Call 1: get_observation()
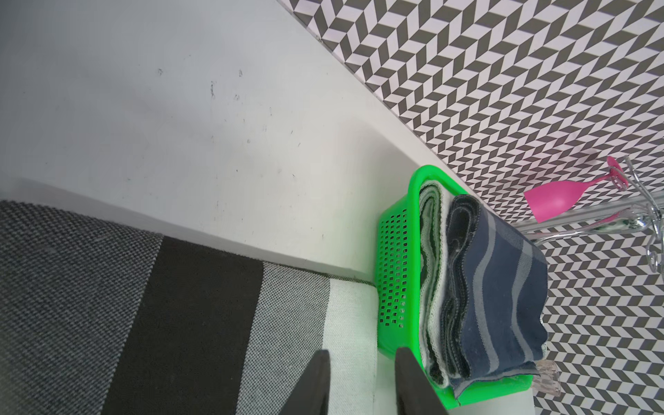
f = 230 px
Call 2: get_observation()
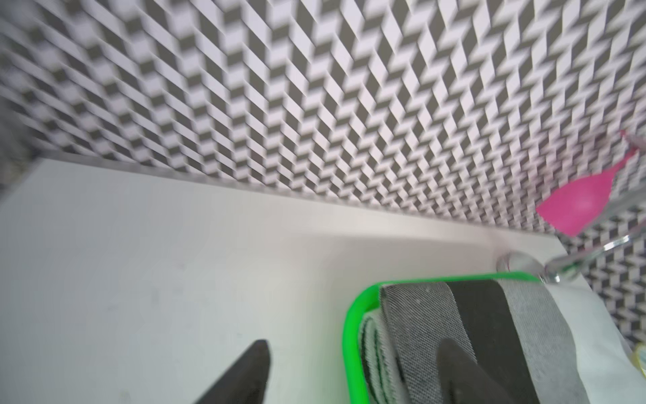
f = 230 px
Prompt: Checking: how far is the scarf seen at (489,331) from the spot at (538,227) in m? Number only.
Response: 0.576

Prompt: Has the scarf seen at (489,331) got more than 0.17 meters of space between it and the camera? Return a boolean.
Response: True

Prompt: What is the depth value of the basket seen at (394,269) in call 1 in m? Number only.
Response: 0.292

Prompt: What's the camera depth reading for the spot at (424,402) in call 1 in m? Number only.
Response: 0.062

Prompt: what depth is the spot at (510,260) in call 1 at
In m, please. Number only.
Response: 0.360

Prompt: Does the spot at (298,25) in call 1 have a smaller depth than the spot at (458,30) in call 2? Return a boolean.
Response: False

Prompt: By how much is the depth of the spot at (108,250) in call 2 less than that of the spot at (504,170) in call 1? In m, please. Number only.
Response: 0.306

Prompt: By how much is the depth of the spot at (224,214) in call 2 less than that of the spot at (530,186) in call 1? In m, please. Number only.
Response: 0.259

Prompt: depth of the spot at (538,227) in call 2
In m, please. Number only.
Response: 0.645

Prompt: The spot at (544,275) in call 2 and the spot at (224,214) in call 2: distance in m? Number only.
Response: 0.646

